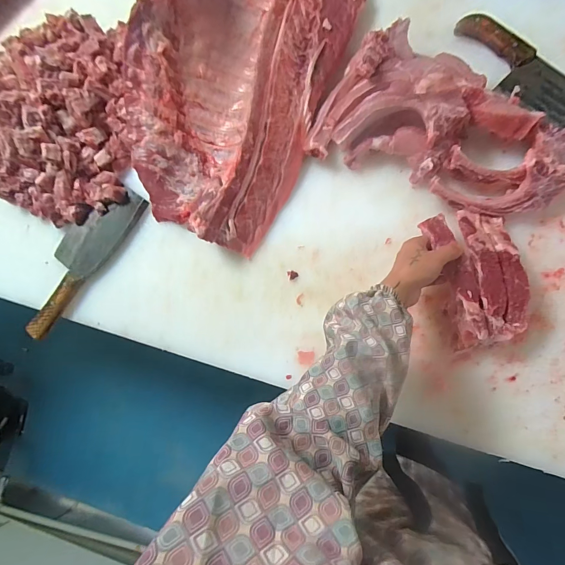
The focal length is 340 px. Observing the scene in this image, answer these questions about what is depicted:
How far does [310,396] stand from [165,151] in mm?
537

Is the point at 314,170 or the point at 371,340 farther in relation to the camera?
the point at 314,170

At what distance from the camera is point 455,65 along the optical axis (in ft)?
1.984

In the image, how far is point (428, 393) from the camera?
0.551 m

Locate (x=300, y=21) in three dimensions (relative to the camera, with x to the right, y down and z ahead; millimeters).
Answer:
(36, -447, 653)

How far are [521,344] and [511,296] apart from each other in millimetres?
110

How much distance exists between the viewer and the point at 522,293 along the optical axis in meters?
0.472

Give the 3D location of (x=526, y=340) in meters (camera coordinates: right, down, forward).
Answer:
(0.403, 0.096, 0.529)

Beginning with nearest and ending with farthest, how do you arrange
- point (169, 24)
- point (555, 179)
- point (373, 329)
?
point (373, 329), point (555, 179), point (169, 24)

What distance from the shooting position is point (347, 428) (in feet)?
1.061

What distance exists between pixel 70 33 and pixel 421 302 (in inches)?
33.09

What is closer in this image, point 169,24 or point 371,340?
point 371,340

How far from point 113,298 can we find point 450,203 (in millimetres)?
659

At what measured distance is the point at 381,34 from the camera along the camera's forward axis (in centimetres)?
59.1

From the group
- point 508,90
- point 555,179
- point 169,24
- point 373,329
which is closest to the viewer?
point 373,329

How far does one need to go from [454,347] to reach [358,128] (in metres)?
0.398

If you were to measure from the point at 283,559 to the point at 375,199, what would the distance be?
56.6cm

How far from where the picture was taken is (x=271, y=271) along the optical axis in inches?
25.78

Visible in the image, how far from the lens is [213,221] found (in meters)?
0.620

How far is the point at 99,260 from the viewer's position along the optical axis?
2.421ft

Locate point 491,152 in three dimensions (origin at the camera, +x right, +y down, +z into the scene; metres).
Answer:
(0.367, -0.224, 0.601)

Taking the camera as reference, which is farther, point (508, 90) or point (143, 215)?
point (143, 215)

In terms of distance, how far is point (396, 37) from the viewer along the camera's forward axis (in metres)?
0.609
